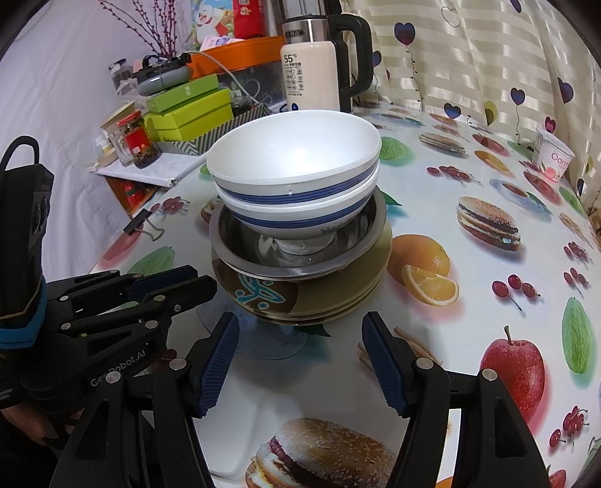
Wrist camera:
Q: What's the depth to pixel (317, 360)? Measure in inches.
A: 6.0 inches
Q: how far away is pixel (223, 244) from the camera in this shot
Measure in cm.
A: 15.2 centimeters
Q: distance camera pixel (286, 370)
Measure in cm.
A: 14.9 centimeters
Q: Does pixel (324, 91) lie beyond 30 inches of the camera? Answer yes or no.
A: no
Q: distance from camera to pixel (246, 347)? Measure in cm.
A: 16.4 centimeters
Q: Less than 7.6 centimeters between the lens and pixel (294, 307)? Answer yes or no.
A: no
